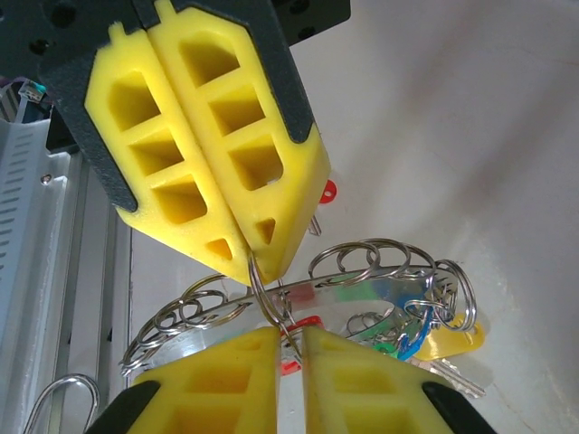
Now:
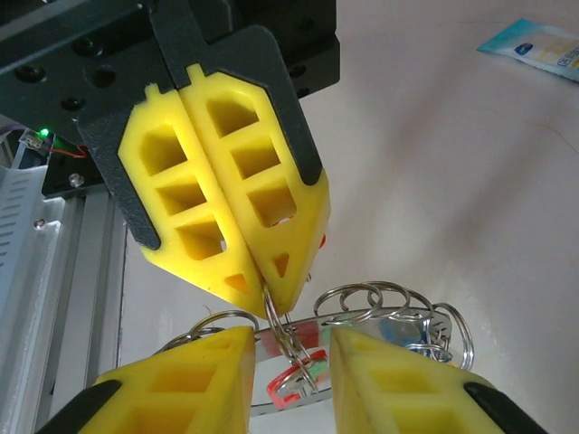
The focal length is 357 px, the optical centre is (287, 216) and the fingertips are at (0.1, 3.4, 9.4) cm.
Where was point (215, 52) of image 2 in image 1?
out of view
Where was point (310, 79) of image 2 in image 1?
[316, 15]
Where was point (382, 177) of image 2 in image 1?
[397, 126]
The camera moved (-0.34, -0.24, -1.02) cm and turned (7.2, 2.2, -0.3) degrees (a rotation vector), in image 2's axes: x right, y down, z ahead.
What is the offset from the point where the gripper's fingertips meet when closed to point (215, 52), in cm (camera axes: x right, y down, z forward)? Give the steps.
Same point in image 1: out of view, so can't triangulate
Estimated depth ≈ 8.5 cm
Right of the camera = (x - centre x) · depth / focal length = (215 - 287) · 8.5 / 357 = -1.7 cm
Down from the camera = (y - centre y) · depth / focal length = (52 - 216) · 8.5 / 357 = -3.9 cm
From the fingertips = (right, down, depth) - fingertips = (-1.7, -3.9, 8.5) - (0.1, 3.4, 9.4) = (-1.8, -7.3, -0.9) cm
Between the fingers? no
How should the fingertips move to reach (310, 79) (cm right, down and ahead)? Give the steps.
Same point in image 1: (316, 15)
Lens distortion: small
With the camera's turn undone = (316, 15) rotated by (-7.2, -2.2, 0.3) degrees = (302, 71)
Disparity in x = 302 - 310 = -8 px, too small to triangulate
Estimated depth ≈ 13.8 cm
Right of the camera = (x - centre x) · depth / focal length = (310 - 287) · 13.8 / 357 = 0.9 cm
Down from the camera = (y - centre y) · depth / focal length = (79 - 216) · 13.8 / 357 = -5.3 cm
From the fingertips = (right, down, depth) - fingertips = (0.9, -5.3, 13.8) - (0.1, 3.4, 9.4) = (0.8, -8.7, 4.4) cm
Between the fingers? no
